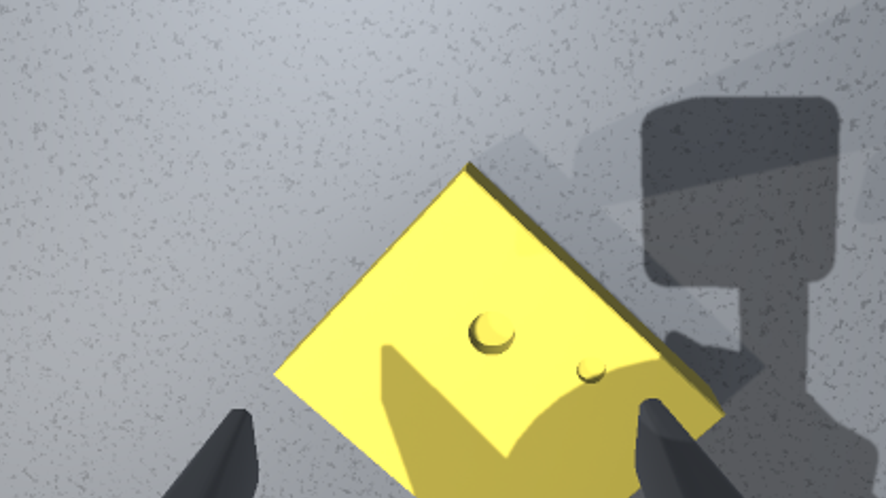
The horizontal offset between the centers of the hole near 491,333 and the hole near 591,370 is 25 millimeters.
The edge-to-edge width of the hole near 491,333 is 11 millimeters.
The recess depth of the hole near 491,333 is 6 millimeters.
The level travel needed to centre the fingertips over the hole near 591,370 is 30 millimeters.
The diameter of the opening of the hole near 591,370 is 7 millimeters.
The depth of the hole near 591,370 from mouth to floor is 3 millimeters.
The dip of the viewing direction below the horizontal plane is 75 deg.
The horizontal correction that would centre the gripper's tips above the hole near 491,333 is 6 millimeters.
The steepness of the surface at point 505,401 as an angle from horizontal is 0 deg.
